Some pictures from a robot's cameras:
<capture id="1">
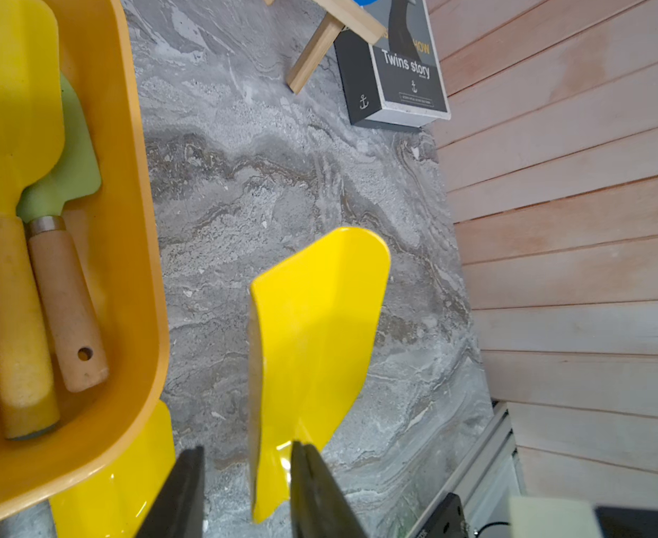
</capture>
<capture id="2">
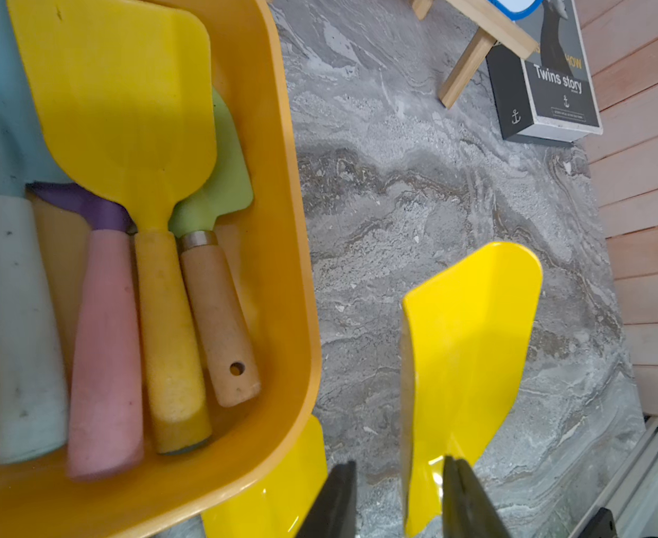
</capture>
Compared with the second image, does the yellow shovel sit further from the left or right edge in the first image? Right.
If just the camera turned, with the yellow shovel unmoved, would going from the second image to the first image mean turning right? Yes.
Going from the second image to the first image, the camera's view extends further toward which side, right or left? Right.
